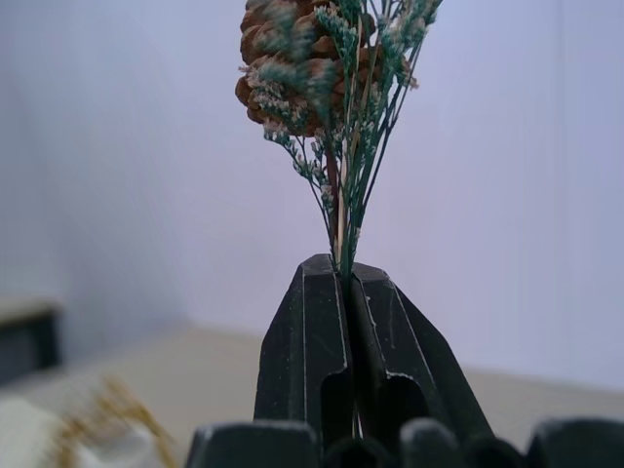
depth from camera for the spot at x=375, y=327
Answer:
Maybe 6.6 cm.
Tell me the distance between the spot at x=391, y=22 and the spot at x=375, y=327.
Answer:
Roughly 6.6 cm in a straight line.
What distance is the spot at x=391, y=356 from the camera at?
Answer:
Maybe 6.1 cm.
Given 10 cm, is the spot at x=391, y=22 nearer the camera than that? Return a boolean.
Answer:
true
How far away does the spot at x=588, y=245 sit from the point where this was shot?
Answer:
It's roughly 52.1 cm from the lens.
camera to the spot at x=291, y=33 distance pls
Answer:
It's about 9.3 cm away.
